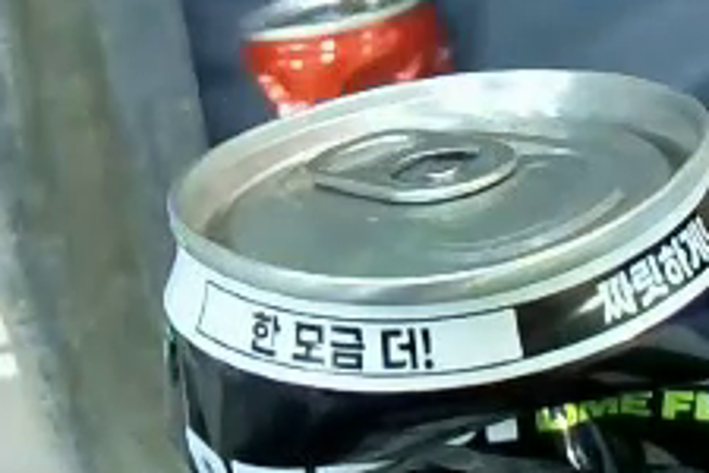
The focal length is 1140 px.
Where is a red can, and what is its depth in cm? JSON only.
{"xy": [357, 33], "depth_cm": 26.6}
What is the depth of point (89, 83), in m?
0.312
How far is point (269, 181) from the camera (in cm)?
11.6
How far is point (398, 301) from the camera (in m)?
0.098
